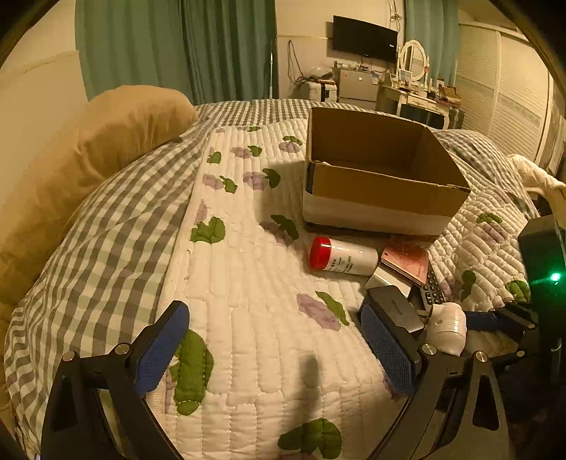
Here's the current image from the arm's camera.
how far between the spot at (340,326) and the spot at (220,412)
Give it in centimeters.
roughly 12.4 centimetres
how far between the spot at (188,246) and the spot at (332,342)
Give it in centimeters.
roughly 13.4 centimetres
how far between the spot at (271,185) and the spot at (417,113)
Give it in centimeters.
roughly 268.3 centimetres
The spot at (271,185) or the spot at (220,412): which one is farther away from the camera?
the spot at (271,185)
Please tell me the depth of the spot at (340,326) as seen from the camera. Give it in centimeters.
roughly 17.5 centimetres
